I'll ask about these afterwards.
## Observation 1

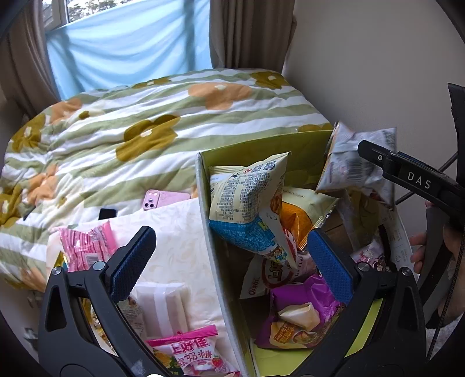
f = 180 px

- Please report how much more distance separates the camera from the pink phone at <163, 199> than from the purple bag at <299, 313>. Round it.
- 42 centimetres behind.
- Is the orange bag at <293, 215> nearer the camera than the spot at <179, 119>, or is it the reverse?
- The orange bag at <293, 215> is in front.
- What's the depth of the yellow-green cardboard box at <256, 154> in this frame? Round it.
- 26 centimetres or so.
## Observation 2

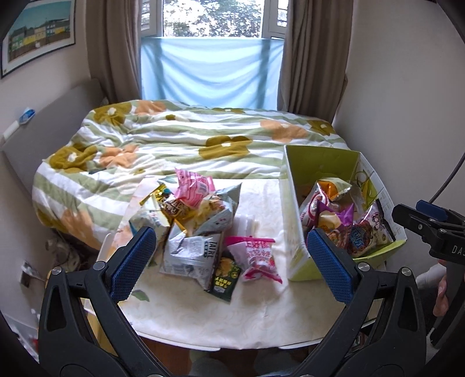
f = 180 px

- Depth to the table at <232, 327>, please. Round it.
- Approximately 26 centimetres.
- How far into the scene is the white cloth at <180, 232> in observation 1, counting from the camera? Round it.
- The white cloth at <180, 232> in observation 1 sits about 30 centimetres away.
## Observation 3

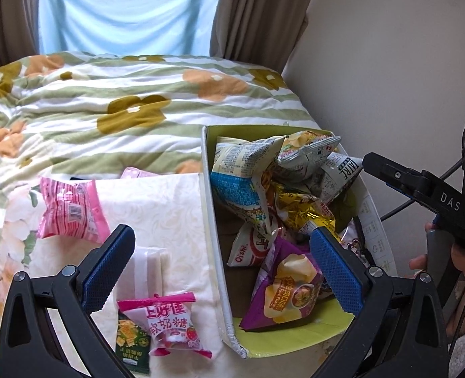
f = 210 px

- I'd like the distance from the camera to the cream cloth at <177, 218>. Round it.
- Approximately 36 centimetres.
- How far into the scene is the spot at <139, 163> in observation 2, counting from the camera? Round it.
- 90 centimetres or so.
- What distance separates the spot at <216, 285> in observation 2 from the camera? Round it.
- 31 centimetres, roughly.
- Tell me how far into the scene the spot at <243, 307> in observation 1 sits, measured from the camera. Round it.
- The spot at <243, 307> in observation 1 sits about 22 centimetres away.
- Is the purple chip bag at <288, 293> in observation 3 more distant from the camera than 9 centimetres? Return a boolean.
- true
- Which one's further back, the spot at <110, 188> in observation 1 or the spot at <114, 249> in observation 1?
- The spot at <110, 188> in observation 1 is more distant.
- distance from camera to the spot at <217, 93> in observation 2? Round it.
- About 146 centimetres.
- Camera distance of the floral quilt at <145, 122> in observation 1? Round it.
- It's about 71 centimetres away.
